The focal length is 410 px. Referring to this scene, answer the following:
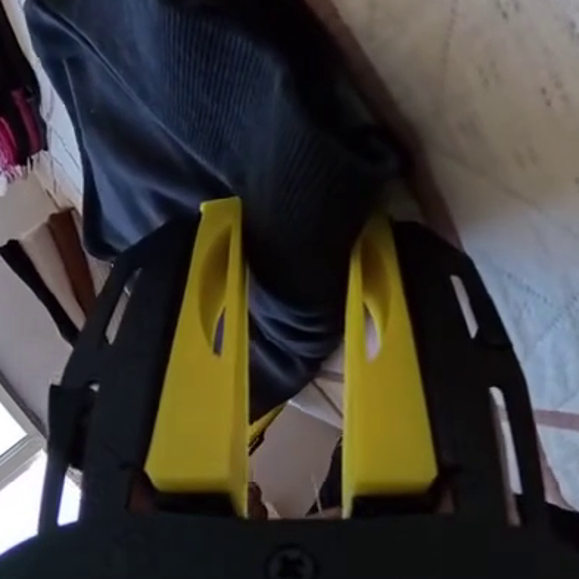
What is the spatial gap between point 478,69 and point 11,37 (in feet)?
1.804

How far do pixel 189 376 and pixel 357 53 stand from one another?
0.283 feet

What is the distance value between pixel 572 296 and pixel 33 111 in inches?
23.88

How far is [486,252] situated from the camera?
102 mm

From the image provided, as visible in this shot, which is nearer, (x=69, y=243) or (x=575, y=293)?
(x=575, y=293)

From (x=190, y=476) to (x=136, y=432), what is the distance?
0.013 meters

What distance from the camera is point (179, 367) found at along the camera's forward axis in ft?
0.255

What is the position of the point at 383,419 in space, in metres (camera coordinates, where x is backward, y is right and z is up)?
(-0.070, 0.016, -0.023)

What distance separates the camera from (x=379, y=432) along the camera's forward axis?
0.068m

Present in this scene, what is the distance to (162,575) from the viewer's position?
1.83 inches

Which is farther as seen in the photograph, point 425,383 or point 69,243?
point 69,243

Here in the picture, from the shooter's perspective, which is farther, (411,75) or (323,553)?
(411,75)

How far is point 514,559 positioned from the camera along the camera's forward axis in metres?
0.046

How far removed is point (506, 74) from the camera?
70 millimetres

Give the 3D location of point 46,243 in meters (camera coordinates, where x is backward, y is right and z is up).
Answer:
(-0.720, -0.473, 0.082)

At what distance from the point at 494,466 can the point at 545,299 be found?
54 millimetres

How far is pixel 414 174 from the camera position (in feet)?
0.346

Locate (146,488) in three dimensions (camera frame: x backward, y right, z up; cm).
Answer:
(-6.4, -2.4, -3.4)

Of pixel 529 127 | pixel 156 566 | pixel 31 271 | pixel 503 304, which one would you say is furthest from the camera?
pixel 31 271

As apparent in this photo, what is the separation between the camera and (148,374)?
0.077 meters

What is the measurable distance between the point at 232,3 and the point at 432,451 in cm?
11.5

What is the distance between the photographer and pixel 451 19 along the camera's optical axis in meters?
0.070

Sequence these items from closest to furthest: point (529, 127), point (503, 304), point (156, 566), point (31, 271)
point (156, 566) < point (529, 127) < point (503, 304) < point (31, 271)
